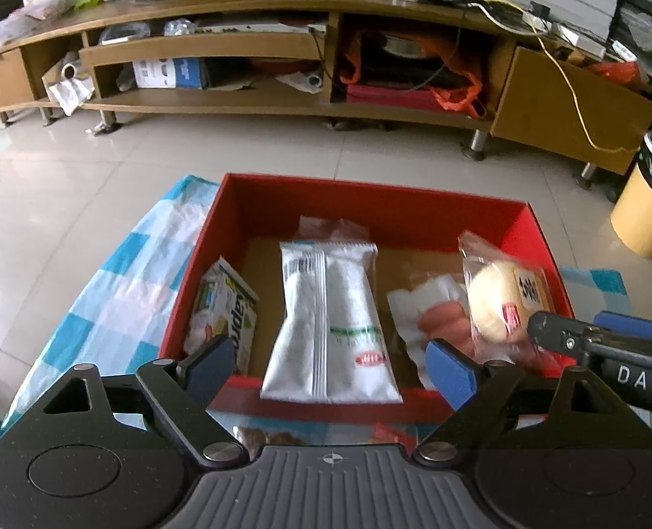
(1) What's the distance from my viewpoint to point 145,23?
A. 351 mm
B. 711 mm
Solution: B
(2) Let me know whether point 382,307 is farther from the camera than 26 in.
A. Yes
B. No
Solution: B
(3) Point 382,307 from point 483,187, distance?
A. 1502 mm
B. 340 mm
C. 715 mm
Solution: C
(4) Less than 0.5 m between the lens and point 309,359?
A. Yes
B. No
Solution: A
